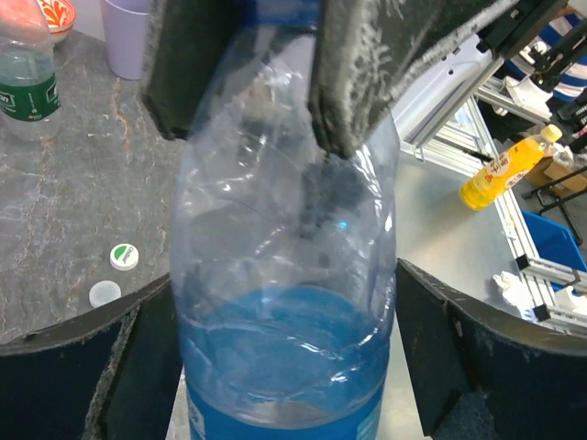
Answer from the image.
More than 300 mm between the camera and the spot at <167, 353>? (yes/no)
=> no
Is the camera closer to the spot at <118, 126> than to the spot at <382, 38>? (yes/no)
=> no
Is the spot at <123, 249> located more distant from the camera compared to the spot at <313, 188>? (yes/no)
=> yes
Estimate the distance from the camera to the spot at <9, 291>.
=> 377 mm
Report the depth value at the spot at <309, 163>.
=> 76 mm
